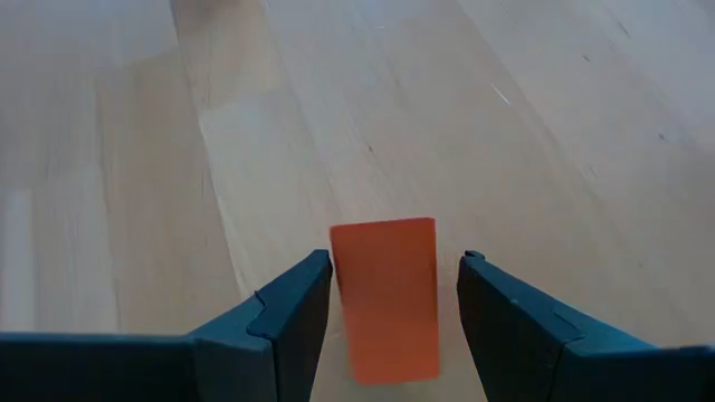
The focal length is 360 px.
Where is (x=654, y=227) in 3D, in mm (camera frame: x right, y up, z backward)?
(109, -8, -133)

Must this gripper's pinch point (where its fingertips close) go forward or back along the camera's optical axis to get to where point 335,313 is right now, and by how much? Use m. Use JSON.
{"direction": "forward", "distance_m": 0.024}

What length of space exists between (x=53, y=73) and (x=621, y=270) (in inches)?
11.27

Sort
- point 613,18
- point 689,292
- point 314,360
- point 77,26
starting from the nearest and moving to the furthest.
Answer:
point 314,360 < point 689,292 < point 613,18 < point 77,26

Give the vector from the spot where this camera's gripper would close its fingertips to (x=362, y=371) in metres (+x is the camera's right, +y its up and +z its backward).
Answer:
(-0.010, -0.033, -0.004)

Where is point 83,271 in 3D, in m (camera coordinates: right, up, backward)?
(-0.115, -0.028, -0.149)

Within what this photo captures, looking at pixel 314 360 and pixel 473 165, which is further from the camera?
pixel 473 165

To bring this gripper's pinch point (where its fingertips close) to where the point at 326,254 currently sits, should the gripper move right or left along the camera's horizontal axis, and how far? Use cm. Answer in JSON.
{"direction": "left", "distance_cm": 2.0}

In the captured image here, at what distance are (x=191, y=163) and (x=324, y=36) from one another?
0.092 metres

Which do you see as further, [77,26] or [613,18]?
[77,26]

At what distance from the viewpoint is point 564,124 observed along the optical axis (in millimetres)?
153

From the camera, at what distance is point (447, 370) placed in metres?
0.122

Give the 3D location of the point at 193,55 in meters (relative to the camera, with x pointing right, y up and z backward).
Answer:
(-0.088, 0.079, -0.190)

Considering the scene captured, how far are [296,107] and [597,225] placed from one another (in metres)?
0.135

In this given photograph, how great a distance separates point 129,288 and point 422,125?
140 millimetres

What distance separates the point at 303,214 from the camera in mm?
149

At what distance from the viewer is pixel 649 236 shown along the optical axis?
13.2cm

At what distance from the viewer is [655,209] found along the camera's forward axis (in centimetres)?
13.5

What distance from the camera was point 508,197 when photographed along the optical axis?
14.3 centimetres

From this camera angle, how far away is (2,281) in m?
0.151

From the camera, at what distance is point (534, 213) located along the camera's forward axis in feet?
0.458

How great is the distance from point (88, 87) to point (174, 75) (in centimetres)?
4.7

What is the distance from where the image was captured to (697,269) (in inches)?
4.95

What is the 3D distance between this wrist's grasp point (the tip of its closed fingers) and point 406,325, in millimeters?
18

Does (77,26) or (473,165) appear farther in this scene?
(77,26)

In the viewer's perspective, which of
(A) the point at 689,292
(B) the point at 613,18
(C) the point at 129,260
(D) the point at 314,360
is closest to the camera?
(D) the point at 314,360

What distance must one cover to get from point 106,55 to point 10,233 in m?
0.104
